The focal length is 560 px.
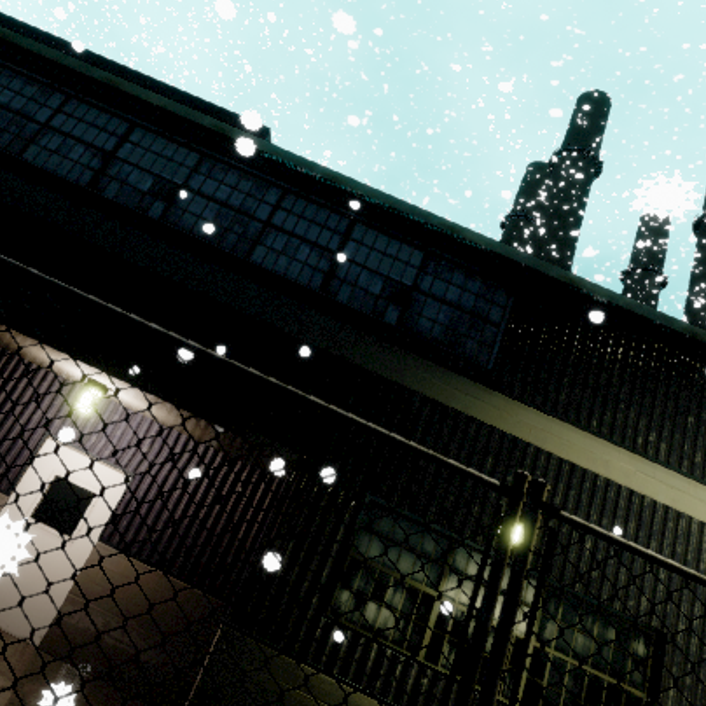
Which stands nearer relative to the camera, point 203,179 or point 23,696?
point 23,696

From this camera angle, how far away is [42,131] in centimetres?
821

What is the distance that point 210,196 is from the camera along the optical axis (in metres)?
8.37

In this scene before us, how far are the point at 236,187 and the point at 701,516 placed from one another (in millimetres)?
8024

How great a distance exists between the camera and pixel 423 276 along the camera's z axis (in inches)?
337

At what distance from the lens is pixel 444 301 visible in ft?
27.9

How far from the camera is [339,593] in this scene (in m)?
7.08

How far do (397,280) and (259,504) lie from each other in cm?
410

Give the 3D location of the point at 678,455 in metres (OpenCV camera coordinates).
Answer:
(4.48, 1.35, 8.23)

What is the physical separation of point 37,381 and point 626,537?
8.94m

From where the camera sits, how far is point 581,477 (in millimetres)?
7887

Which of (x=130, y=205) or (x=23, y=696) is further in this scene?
(x=130, y=205)

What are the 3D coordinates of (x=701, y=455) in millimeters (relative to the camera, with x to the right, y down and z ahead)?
(4817, 1357, 8292)

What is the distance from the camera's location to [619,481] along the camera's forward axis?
797cm

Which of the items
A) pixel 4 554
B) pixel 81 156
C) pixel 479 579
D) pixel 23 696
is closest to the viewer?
pixel 4 554

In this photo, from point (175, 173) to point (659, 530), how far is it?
8492mm

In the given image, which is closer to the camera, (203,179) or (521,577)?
(521,577)

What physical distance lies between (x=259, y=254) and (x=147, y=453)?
3646mm

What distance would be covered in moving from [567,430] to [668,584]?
7.04ft

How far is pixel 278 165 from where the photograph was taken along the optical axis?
8.57 m

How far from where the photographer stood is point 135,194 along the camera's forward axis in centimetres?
816

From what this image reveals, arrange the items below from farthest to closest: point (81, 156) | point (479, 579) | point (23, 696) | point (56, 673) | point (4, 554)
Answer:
point (81, 156)
point (56, 673)
point (23, 696)
point (479, 579)
point (4, 554)

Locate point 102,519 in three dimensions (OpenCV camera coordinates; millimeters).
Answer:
(-3825, 2479, 8555)
